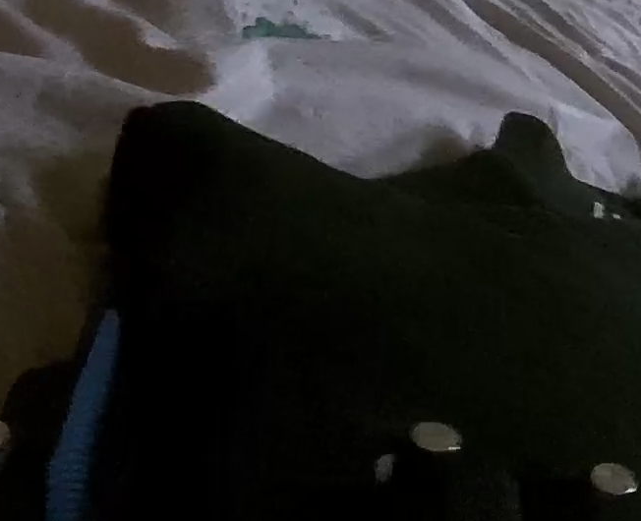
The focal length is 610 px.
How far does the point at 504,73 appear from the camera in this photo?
11.63 inches

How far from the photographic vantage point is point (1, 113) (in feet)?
0.519

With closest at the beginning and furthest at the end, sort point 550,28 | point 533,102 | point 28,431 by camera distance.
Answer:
1. point 28,431
2. point 533,102
3. point 550,28

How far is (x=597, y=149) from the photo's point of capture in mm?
289

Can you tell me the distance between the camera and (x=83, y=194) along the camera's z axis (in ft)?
0.508

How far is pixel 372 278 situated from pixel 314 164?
3.7 centimetres

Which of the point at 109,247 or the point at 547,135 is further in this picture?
the point at 547,135

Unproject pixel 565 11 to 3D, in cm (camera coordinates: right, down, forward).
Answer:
(20.6, -18.9, 43.1)

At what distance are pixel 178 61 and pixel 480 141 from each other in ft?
0.429

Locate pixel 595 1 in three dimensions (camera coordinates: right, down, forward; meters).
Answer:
(0.254, -0.215, 0.464)

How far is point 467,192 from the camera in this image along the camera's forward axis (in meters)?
0.203

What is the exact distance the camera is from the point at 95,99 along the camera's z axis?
16.8 centimetres

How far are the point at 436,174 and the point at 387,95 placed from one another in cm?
4.8

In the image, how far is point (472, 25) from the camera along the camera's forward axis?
0.331 meters

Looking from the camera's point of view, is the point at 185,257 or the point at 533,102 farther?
the point at 533,102

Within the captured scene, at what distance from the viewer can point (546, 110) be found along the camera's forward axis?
0.283 m

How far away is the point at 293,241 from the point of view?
134 millimetres

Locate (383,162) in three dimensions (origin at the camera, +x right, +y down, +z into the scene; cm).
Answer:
(2.3, -3.4, 21.5)

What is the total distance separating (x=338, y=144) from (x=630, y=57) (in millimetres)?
337

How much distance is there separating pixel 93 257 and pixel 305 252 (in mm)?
56

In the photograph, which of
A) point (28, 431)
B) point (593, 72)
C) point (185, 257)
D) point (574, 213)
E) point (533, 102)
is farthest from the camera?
point (593, 72)

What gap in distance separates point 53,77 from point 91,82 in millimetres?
13

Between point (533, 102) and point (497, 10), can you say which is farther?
point (497, 10)
